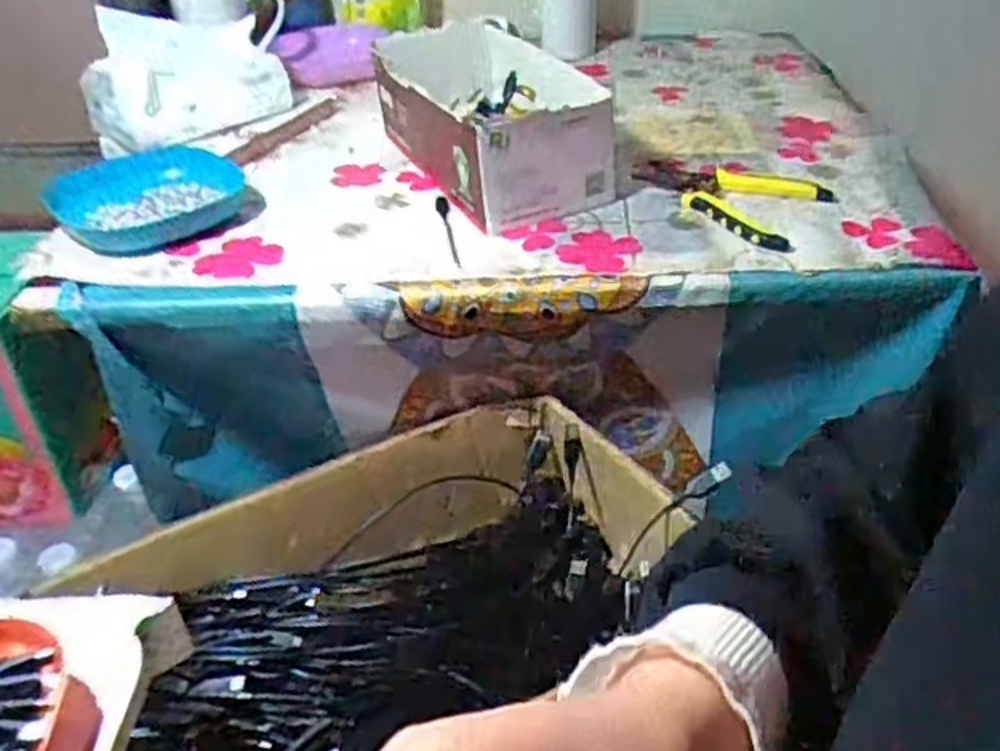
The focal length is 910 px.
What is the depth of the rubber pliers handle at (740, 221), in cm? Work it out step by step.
Opposite edges: (682, 193), (791, 251)
True size ≈ 10.1 cm
Size in the image = √((791 - 682)² + (251 - 193)²) = 123 px
Depth = focal length · true size / size in the image = 910 · 10.1 / 123 = 74.7 cm
